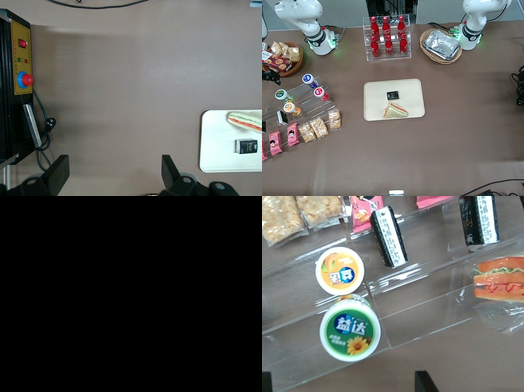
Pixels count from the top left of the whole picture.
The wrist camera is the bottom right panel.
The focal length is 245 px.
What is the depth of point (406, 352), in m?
0.461
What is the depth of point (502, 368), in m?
0.469
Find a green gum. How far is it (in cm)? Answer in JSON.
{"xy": [350, 328], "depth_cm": 21.8}
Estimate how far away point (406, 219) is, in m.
0.438
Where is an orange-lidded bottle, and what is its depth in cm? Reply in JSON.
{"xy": [340, 270], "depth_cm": 27.5}
